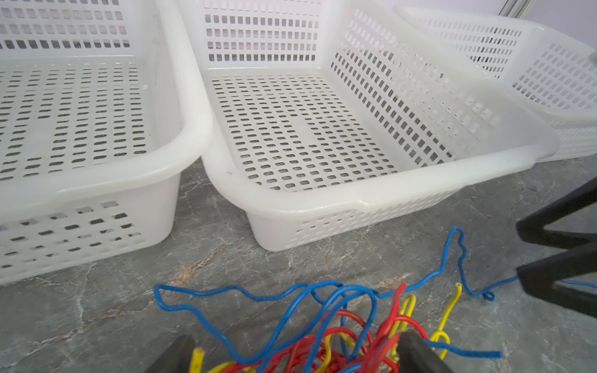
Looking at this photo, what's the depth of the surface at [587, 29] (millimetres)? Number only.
529
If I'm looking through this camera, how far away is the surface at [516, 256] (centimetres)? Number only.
26.4
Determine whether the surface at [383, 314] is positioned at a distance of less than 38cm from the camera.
yes
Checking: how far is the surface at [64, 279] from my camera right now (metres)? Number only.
0.171
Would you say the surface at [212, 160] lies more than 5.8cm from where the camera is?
yes
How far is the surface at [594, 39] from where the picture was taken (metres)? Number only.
0.522
